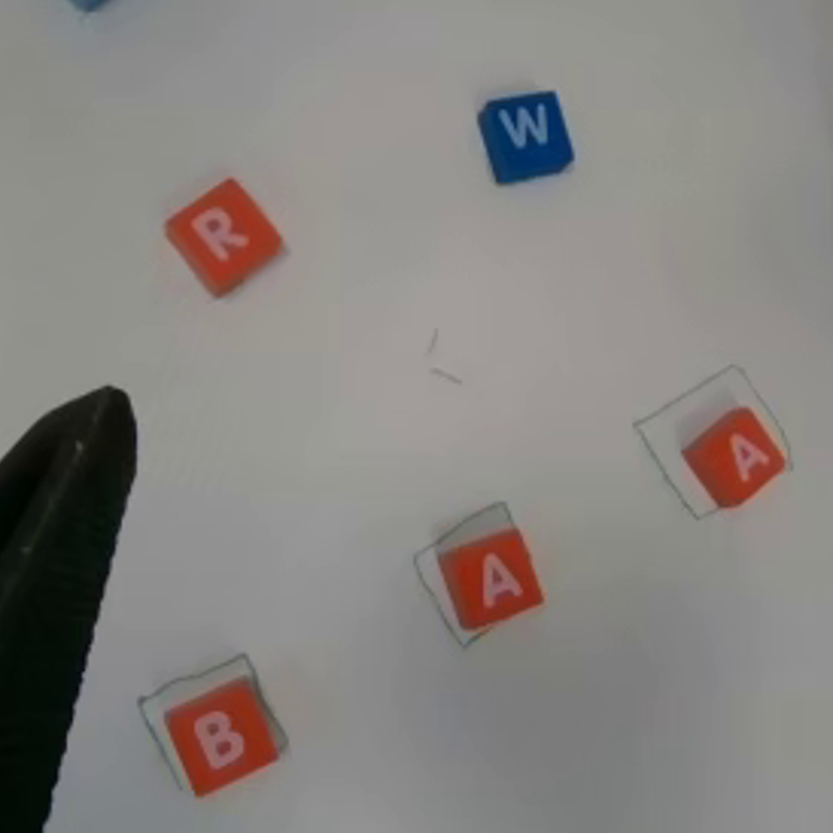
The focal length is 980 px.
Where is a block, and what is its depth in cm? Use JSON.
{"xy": [226, 235], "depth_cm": 34.6}
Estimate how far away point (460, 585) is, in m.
0.358
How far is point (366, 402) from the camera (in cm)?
36.9
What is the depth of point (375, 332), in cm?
37.3
